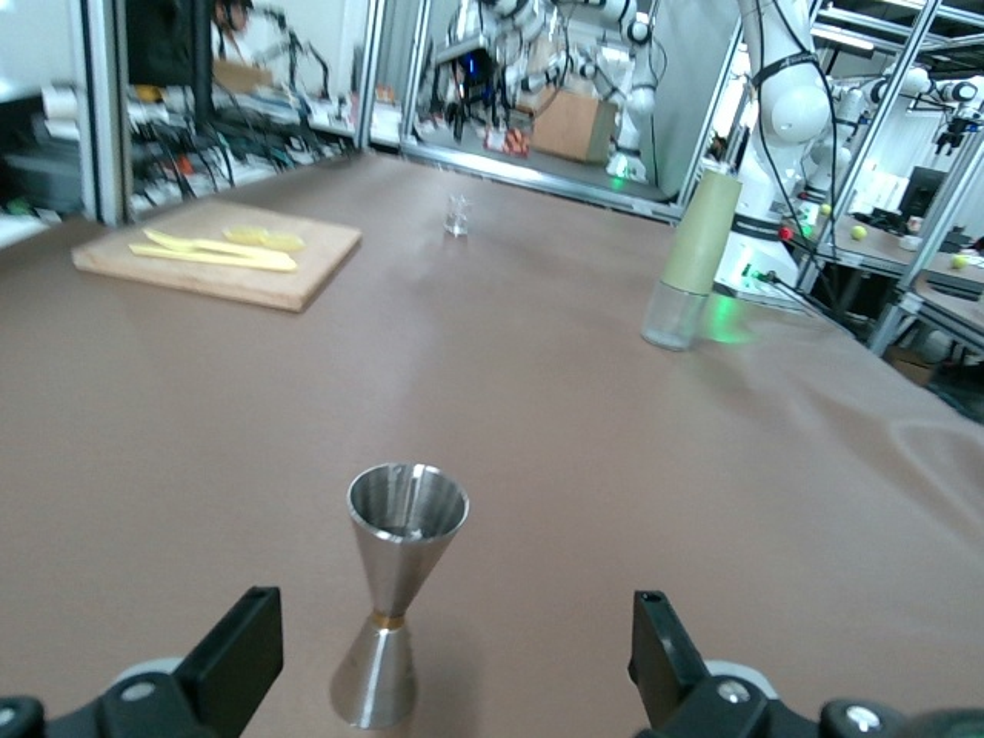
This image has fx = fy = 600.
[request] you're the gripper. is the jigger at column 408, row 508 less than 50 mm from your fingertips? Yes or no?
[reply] no
